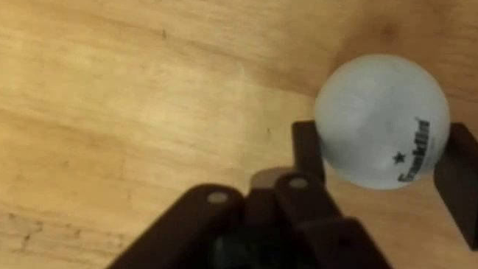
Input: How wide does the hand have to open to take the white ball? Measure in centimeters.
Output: 4.0 cm.
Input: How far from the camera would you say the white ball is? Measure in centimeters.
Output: 15.7 cm.
